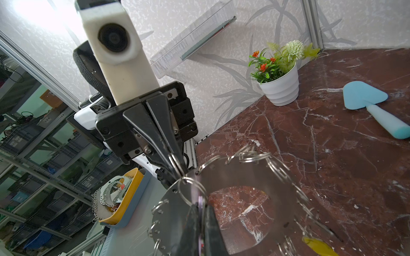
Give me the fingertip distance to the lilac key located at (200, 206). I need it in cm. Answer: Roughly 0.7 cm
